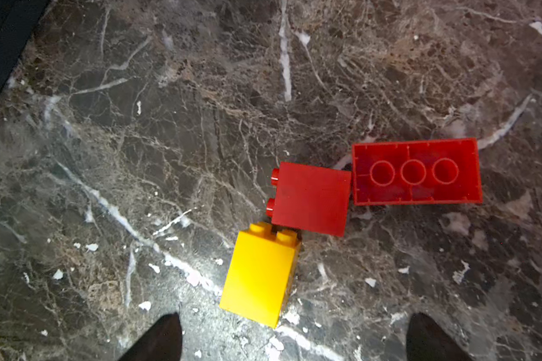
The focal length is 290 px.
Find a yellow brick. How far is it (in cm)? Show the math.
Pixel: (261, 270)
Edges: (230, 264), (291, 281)
Span in pixels = √((291 − 230)² + (281 − 264)²) = 63 px
True span ≈ 3.3 cm
Distance from the camera = focal length × true span ÷ span in pixels = 290 × 3.3 ÷ 63 = 15.2 cm
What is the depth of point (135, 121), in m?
0.21
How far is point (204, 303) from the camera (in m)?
0.19
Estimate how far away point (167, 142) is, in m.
0.20
